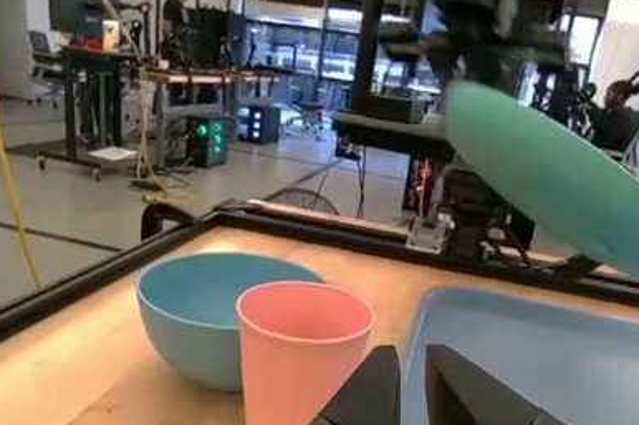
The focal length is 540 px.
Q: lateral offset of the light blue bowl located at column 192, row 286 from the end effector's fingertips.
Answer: Left 15.3 centimetres
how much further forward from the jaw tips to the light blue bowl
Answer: 33.2 centimetres
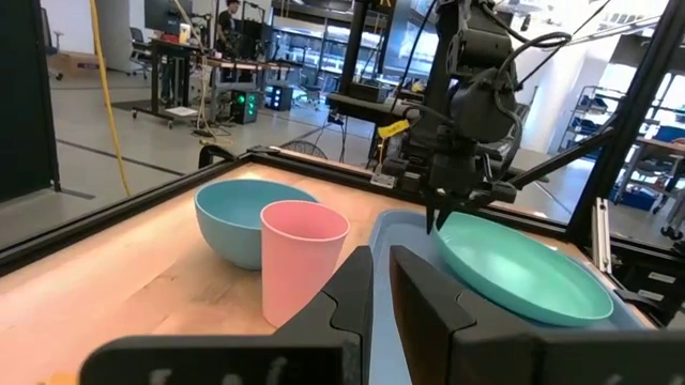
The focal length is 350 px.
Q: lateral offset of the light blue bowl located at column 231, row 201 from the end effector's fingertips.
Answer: Left 16.2 centimetres
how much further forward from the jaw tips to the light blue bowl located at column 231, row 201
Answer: 33.3 centimetres
